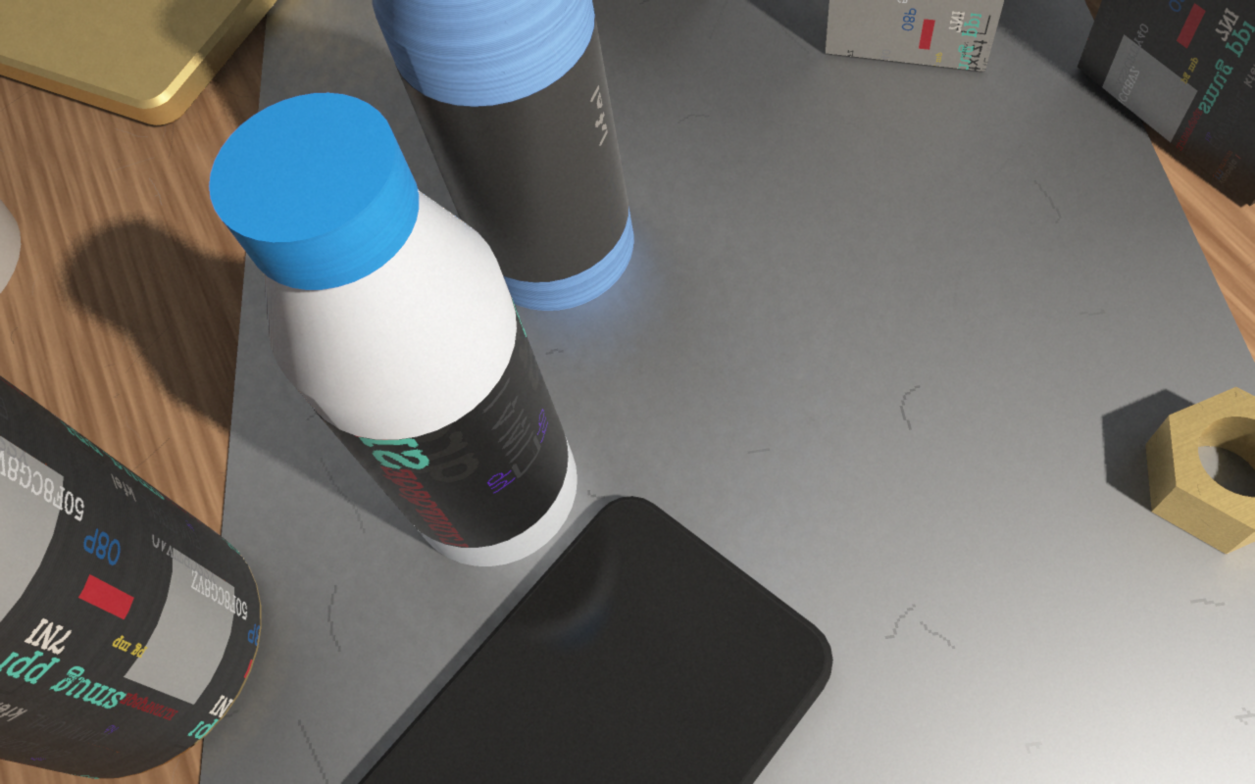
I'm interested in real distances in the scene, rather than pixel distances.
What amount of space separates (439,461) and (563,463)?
2.05 inches

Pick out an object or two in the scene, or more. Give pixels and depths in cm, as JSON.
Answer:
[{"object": "bottle", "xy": [397, 327], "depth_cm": 17.3}]

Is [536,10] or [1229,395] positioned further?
[1229,395]

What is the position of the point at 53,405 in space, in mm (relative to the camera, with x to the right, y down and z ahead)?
(-173, 4, 305)

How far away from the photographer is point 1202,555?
24.4 cm

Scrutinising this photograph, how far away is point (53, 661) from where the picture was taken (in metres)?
0.190

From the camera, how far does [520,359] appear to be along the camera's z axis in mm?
206

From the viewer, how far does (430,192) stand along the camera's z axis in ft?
1.066

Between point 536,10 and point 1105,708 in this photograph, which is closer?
point 536,10

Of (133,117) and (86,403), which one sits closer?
(86,403)

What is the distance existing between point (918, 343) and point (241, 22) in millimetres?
262

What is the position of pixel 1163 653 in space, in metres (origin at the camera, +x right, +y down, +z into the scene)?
(0.125, 0.061, 0.235)

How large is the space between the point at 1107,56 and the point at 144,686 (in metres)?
0.310

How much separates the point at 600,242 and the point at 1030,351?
0.121 meters

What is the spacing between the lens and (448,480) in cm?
21.4

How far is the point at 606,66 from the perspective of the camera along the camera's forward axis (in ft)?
1.123

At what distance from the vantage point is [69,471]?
0.622 feet

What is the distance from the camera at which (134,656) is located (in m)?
0.210
